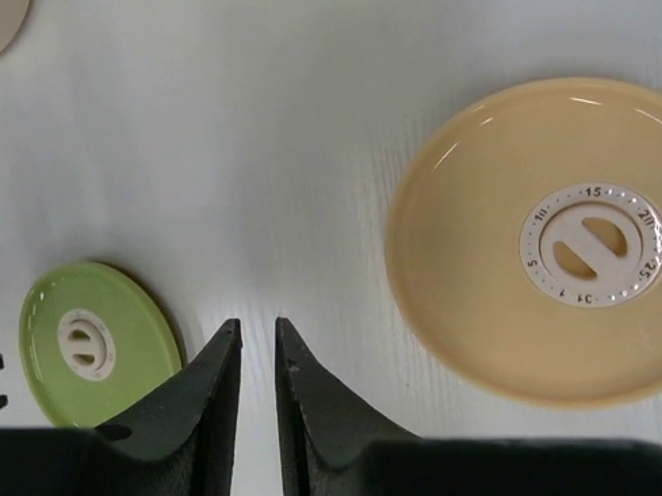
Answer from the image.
Which direction, right or left as seen in the image, should the tan lid at (x=543, y=243) be nudged to get it closer to the green lid at (x=98, y=347)? Left
If the image were flipped left-to-right, on which side of the tan lid at (x=543, y=243) would the green lid at (x=98, y=347) be, left or right? Right
If the arm drove the camera straight at either of the tan lid at (x=543, y=243) or the green lid at (x=98, y=347) at the same speed, which would leave more time to stop before impact? The green lid
If a portrait-mode effect kept the foreground crisp and blurred the background, which of the green lid at (x=98, y=347) or the tan lid at (x=543, y=243) would end up sharper? The tan lid
